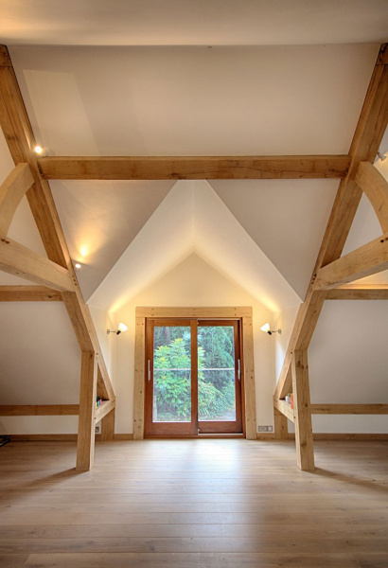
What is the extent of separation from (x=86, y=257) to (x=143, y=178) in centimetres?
99

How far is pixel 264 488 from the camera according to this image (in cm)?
290

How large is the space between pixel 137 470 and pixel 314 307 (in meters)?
2.54

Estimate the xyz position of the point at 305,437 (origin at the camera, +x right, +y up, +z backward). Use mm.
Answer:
(1185, -1639, -3326)

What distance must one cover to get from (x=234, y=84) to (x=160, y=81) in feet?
1.58

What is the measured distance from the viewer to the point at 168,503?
2.62 metres

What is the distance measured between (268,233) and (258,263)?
0.51m

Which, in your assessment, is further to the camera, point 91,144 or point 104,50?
point 91,144

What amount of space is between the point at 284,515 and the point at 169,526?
892mm

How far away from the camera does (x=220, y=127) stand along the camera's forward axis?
2.25m

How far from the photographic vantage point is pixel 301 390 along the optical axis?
3396mm

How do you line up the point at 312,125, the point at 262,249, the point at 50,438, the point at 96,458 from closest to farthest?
1. the point at 312,125
2. the point at 262,249
3. the point at 96,458
4. the point at 50,438

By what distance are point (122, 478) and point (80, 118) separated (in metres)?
3.25

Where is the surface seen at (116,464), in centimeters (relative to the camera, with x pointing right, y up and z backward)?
(-87, -202, -350)

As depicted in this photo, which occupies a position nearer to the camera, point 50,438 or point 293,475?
point 293,475

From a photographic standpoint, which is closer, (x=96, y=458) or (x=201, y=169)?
(x=201, y=169)

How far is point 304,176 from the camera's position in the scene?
242cm

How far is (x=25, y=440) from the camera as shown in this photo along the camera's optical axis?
14.4 feet

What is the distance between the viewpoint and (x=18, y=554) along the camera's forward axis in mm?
2012

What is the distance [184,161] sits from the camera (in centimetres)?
238

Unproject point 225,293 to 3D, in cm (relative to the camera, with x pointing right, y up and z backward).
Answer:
(48, -15, -477)

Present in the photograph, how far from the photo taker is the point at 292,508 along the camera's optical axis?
2523mm

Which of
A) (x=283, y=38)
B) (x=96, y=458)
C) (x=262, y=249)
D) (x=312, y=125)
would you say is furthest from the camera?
(x=96, y=458)
